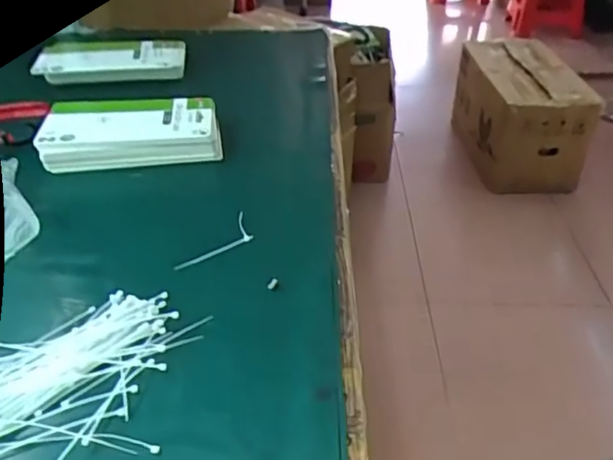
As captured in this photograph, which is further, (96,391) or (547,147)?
(547,147)

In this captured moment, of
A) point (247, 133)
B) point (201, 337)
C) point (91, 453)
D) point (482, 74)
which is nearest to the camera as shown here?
point (91, 453)

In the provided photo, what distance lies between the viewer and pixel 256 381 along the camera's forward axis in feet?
1.299

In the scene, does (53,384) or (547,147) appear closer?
(53,384)

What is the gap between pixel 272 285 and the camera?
0.466 metres

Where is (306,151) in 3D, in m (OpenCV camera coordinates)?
(0.000, -0.087, 0.653)

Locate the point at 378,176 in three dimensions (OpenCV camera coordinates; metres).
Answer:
(0.245, -0.182, 1.999)

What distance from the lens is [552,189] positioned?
76.19 inches

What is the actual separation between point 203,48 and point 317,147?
1.097 feet

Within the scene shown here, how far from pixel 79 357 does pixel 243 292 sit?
0.130m

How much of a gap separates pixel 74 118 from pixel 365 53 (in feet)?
4.117

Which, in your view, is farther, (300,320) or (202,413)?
(300,320)

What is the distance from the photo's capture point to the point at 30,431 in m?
0.358

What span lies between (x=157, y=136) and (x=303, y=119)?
18.0 cm

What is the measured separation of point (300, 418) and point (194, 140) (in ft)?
1.131

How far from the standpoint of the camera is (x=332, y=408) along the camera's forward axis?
0.376m

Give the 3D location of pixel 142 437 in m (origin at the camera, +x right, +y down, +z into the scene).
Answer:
(-0.101, 0.127, 0.359)

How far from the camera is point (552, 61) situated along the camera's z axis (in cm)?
214.7

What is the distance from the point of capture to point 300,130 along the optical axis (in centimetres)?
68.6

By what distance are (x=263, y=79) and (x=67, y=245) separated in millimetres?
378

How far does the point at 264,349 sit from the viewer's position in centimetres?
42.1

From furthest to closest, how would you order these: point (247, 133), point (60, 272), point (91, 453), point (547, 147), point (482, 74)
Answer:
point (482, 74), point (547, 147), point (247, 133), point (60, 272), point (91, 453)

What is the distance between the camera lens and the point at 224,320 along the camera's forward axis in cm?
44.3
